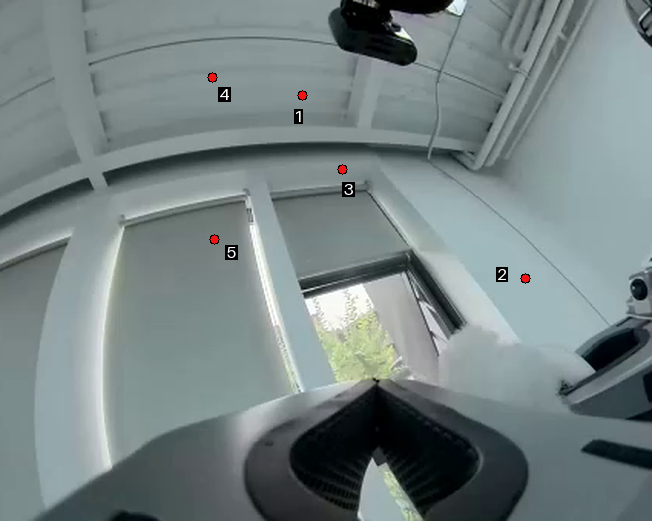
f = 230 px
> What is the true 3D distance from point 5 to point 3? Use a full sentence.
Measured in 3D, the distance from point 5 to point 3 is 0.93 metres.
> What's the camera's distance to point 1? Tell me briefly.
Point 1 appears at a camera distance of 1.36 metres.
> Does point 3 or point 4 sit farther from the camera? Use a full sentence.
In this photo, of point 3 and point 4, the more distant one is point 3.
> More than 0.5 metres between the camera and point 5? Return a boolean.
True
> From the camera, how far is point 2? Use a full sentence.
The distance from the camera to point 2 comes out to 0.97 metres.
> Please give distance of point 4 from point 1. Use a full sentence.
The vector from point 4 to point 1 has a length of 0.56 metres.
